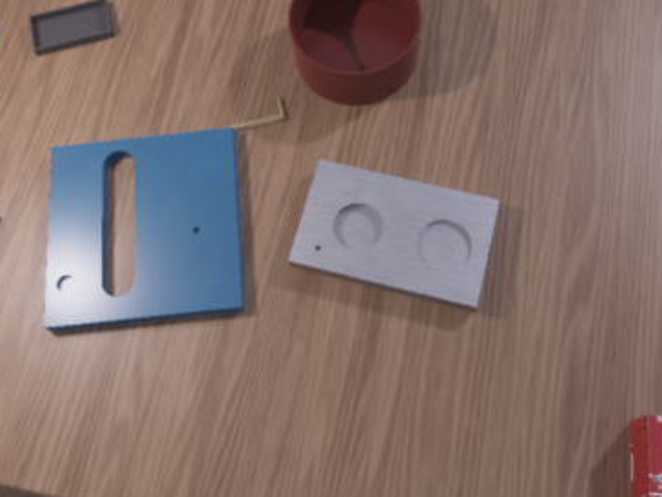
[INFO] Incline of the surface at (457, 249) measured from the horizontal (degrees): 1°
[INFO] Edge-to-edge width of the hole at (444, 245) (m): 0.045 meters
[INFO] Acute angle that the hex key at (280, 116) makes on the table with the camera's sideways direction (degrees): 13°
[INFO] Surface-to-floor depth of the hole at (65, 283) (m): 0.005 meters
